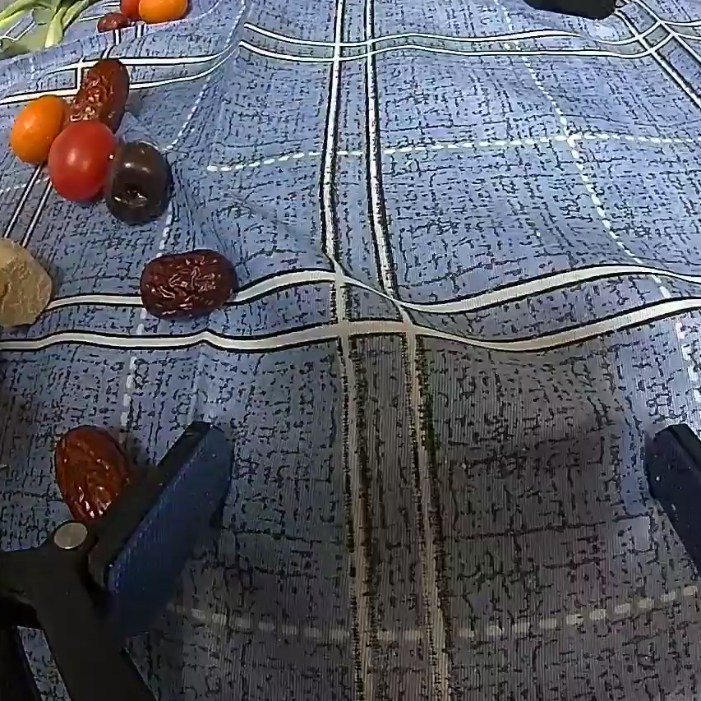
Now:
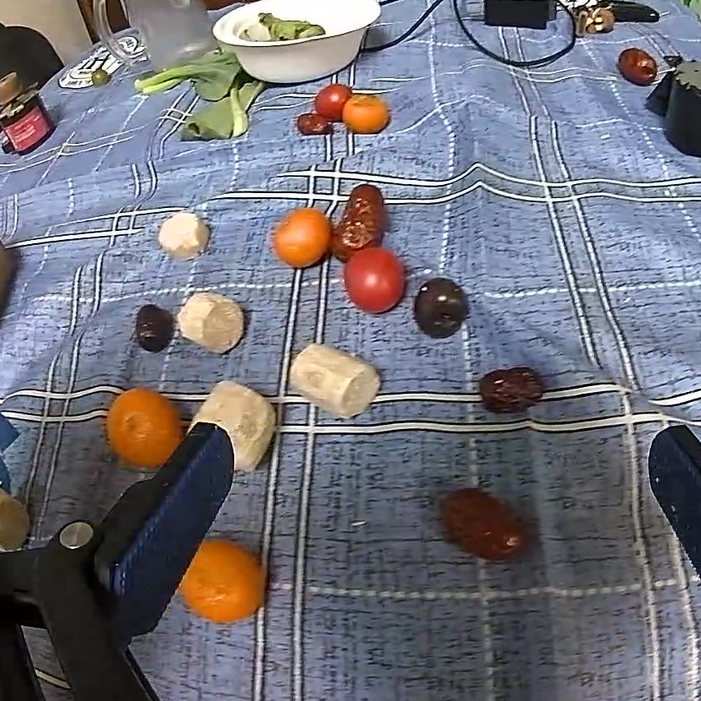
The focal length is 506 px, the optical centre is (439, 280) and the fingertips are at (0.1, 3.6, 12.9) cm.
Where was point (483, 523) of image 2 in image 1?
[79, 474]
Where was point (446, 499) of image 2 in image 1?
[66, 438]
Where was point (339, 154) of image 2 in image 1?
[118, 44]
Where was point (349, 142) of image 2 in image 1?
[137, 32]
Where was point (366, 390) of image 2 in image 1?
[25, 290]
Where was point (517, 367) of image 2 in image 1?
[196, 251]
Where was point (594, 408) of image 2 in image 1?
[294, 310]
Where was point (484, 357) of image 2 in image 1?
[182, 245]
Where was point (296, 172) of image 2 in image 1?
[66, 67]
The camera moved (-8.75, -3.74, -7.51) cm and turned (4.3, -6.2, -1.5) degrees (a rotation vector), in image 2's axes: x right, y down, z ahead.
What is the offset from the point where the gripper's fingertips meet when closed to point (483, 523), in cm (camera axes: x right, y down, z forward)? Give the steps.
Same point in image 1: (79, 474)
Lens distortion: too large to triangulate
Depth by eye: about 16.7 cm
Right of the camera: about 1.6 cm
Down from the camera: about 8.7 cm
From the fingertips = (right, down, depth) - fingertips = (1.6, 8.7, 16.7) - (0.1, 3.6, 12.9) = (1.5, 5.1, 3.8) cm
Between the fingers? no
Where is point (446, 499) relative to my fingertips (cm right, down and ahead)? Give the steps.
Same point in image 1: (66, 438)
Lens distortion: too large to triangulate
Depth by eye: about 17.8 cm
Right of the camera: about 0.3 cm
Down from the camera: about 8.2 cm
From the fingertips = (right, down, depth) - fingertips = (0.3, 8.2, 17.8) - (0.1, 3.6, 12.9) = (0.2, 4.6, 4.9) cm
Between the fingers? no
